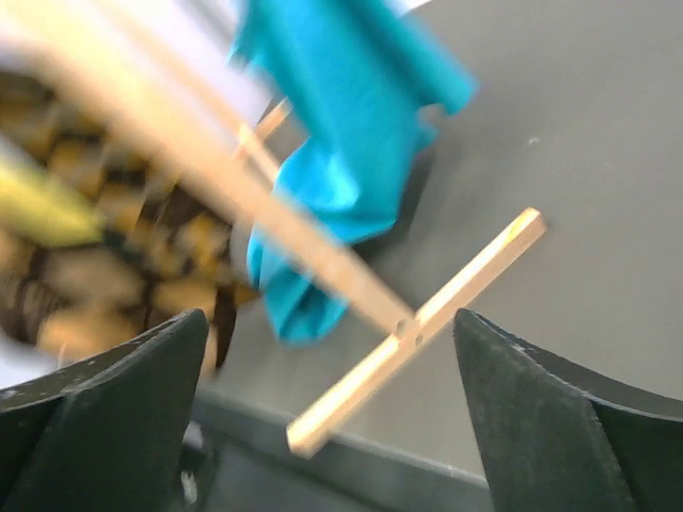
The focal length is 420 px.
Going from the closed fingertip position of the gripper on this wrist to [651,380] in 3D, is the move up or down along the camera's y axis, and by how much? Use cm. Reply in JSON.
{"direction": "down", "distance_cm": 5.1}

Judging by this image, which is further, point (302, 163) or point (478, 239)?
point (302, 163)

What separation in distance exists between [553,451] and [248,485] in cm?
35.6

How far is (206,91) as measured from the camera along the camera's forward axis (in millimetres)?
852

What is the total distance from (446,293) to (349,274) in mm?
103

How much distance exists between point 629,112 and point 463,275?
8.13 inches

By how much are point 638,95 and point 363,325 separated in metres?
0.32

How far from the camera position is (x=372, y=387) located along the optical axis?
1.143ft

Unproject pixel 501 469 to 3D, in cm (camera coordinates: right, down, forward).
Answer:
(4.1, 5.5, 10.7)

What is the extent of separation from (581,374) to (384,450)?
10.33 inches

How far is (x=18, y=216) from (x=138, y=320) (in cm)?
10.7

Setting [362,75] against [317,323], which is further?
[317,323]

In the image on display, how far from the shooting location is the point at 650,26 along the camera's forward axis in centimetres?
39.9

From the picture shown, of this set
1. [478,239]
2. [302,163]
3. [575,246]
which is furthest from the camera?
[302,163]

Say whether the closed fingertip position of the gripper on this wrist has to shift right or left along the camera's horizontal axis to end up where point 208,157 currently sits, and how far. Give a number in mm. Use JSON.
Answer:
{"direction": "left", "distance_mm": 61}

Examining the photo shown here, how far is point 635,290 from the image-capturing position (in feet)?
0.90

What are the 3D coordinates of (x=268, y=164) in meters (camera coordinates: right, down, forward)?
(-0.121, -0.157, 0.692)

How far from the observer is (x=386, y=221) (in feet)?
1.26

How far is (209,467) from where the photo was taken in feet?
1.34

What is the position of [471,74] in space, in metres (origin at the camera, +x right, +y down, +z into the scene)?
(0.167, -0.239, 0.535)

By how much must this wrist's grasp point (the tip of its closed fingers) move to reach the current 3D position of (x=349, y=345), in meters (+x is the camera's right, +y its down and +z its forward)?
(0.011, 0.061, 0.247)

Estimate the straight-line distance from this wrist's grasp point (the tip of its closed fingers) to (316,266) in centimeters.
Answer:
11.2

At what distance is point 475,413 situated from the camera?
0.415 ft

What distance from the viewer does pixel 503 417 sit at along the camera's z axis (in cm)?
10.6

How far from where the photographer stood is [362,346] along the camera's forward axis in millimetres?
386

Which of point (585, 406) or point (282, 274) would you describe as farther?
point (282, 274)

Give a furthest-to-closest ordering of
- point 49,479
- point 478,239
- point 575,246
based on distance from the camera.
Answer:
point 478,239 → point 575,246 → point 49,479
